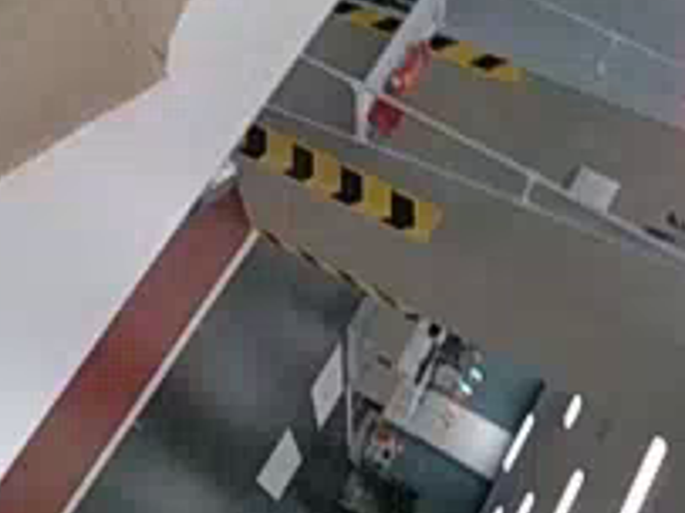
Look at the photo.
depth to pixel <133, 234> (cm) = 61.4
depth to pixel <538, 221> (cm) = 237.6
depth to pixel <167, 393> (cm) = 336.5
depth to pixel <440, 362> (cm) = 1143.4
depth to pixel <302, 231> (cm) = 297.4
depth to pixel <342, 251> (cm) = 292.4
